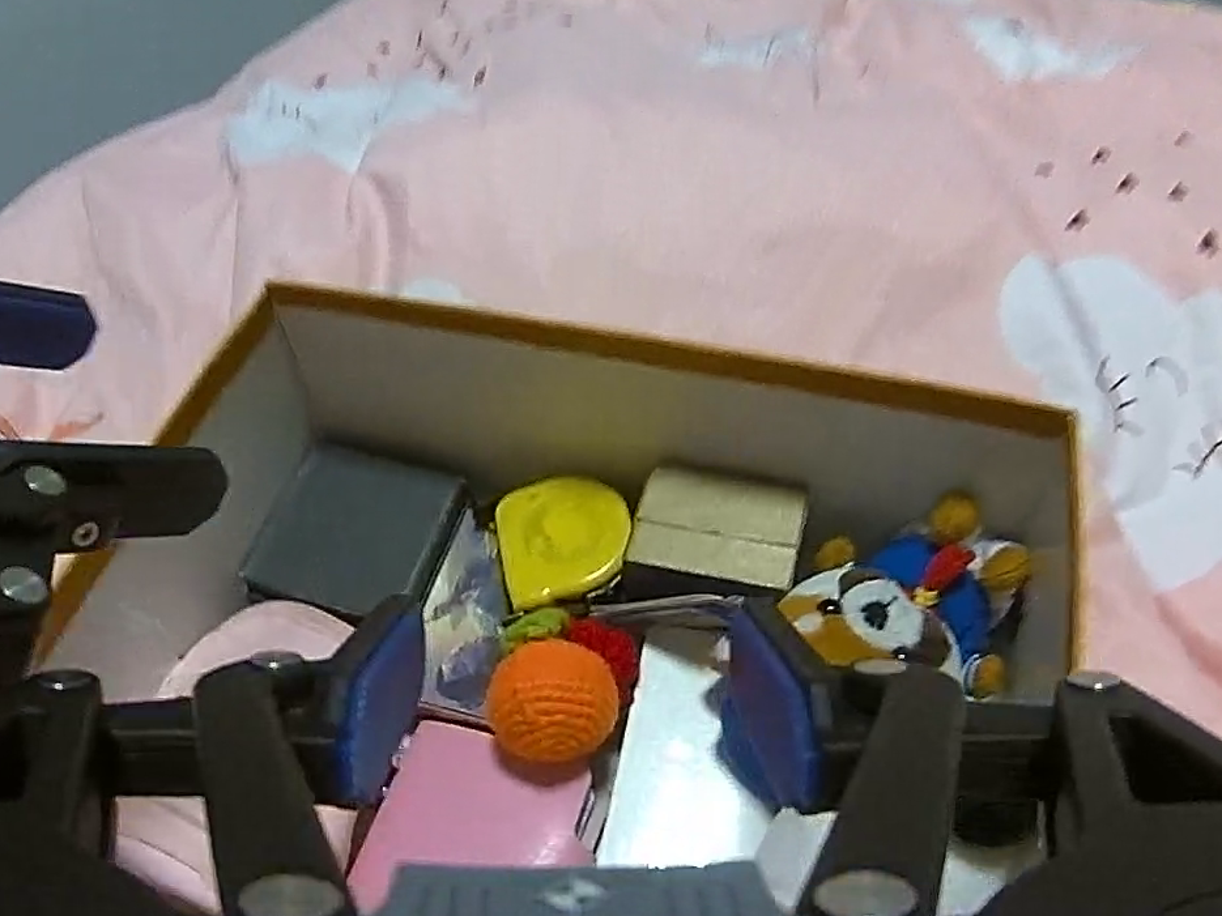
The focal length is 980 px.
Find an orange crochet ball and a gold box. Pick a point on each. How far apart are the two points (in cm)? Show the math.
Orange crochet ball: pixel (553, 702), depth ≈ 29.9 cm
Gold box: pixel (720, 516), depth ≈ 33.2 cm
Gap across the image ≈ 7.9 cm
Depth gap = 33.2 - 29.9 = 3.3 cm
Distance = sqrt(gap across the image^2 + depth gap^2) = sqrt(7.9^2 + 3.3^2) = 8.6 cm
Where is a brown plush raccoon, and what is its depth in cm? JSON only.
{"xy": [884, 618], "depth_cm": 27.7}
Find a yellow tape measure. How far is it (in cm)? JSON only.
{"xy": [561, 539], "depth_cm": 35.0}
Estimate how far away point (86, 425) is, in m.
0.449
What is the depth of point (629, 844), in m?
0.286
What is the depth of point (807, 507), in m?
0.339
